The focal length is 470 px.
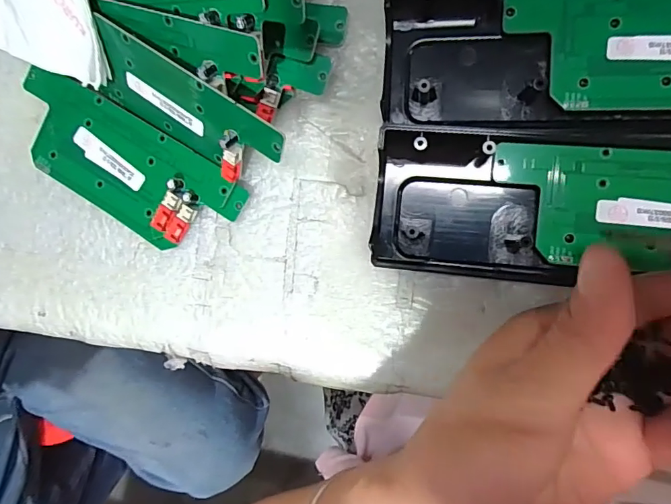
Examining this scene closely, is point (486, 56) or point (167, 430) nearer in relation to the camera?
point (486, 56)

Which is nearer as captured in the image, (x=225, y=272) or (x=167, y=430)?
(x=225, y=272)

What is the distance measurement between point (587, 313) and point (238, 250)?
0.576ft

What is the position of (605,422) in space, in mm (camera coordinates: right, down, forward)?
(97, 61, 167)

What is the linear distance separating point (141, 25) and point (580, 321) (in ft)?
0.727

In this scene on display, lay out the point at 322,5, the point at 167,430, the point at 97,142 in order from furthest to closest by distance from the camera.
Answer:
1. the point at 167,430
2. the point at 97,142
3. the point at 322,5

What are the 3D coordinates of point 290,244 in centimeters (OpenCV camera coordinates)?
(-2.4, -0.4, 24.9)

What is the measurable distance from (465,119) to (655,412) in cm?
14.5

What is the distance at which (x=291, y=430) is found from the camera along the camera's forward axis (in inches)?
41.72

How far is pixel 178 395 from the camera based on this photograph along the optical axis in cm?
52.5

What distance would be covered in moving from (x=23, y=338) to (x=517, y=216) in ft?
1.701

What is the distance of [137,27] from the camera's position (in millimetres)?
219

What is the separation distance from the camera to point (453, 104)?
0.226 meters

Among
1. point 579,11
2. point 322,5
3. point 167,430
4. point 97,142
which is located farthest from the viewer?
point 167,430

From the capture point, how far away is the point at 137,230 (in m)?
0.260

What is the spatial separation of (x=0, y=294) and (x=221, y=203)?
0.154m

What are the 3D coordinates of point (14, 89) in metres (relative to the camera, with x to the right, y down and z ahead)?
(-0.188, -0.096, 0.274)

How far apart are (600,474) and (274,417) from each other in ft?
3.144

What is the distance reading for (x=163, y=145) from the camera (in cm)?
25.0

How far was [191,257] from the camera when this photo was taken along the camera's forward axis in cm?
25.9

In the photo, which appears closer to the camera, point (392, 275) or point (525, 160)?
point (525, 160)

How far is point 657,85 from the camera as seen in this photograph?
0.666 ft

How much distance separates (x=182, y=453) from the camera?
0.507 metres
